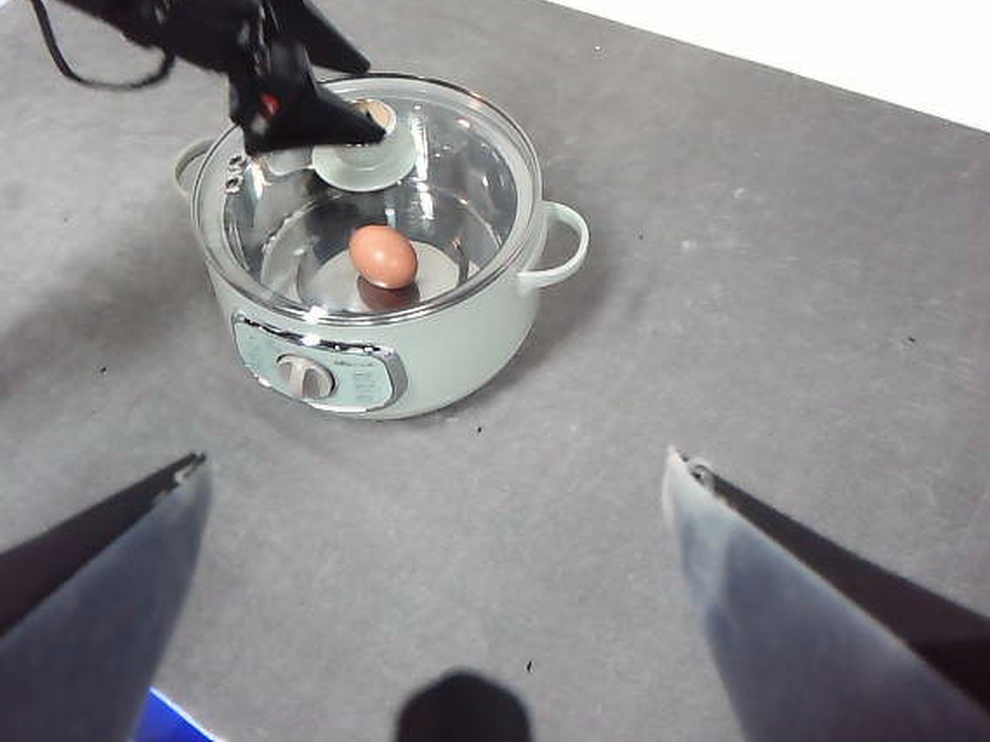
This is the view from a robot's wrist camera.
Looking down the gripper's axis, how far ahead of the tips is the reddish-brown egg at pixel column 382, row 256 (m)? Answer in a sentence.
Answer:
The reddish-brown egg at pixel column 382, row 256 lies ahead of the gripper tips, along the gripper axis, by 0.427m.
Need to know: does aligning with the reddish-brown egg at pixel column 382, row 256 require a leftward move of the jaws? (Y/N)
Answer:
Y
